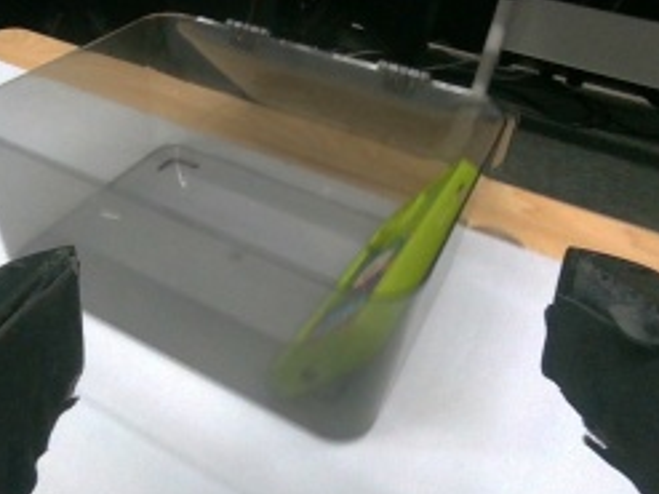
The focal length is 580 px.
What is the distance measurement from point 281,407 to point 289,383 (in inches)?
0.80

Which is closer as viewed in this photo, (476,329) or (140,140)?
(476,329)

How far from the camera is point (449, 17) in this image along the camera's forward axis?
5.314 ft

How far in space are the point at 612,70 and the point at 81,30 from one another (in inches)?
53.09

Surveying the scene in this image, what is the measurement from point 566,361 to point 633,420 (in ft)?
0.046

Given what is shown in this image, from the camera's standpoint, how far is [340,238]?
36.8 cm

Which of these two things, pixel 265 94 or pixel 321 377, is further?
pixel 265 94

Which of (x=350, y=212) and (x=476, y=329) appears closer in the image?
(x=476, y=329)

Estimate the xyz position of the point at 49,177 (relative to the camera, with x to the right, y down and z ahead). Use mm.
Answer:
(-121, -30, 238)

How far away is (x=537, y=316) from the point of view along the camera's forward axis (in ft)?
1.121

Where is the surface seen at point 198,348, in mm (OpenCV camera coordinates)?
(-61, 47, 265)

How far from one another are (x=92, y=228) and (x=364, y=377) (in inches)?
5.25

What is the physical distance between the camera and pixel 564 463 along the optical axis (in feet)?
0.902

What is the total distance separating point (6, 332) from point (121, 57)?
0.318 m

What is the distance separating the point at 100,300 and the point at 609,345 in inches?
9.83

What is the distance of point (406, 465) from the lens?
261 millimetres

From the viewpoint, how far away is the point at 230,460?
24.9 cm

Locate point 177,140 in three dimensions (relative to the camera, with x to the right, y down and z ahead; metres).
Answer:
(-0.115, -0.081, 0.427)

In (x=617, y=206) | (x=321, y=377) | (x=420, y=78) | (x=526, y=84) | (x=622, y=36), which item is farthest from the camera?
(x=526, y=84)

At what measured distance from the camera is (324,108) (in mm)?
365

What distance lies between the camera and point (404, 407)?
0.931 ft

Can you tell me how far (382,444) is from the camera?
10.50 inches

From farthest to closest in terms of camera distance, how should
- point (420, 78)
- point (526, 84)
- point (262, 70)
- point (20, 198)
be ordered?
point (526, 84)
point (262, 70)
point (420, 78)
point (20, 198)
